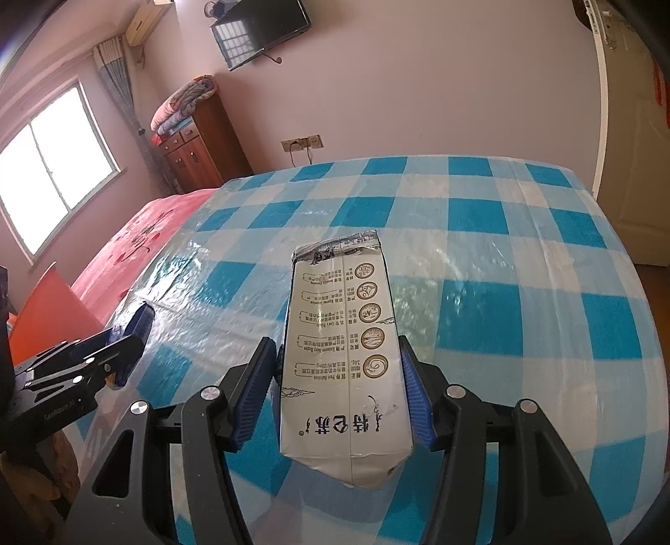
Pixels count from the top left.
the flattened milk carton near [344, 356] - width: 5.1 centimetres
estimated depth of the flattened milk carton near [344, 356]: 10.7 centimetres
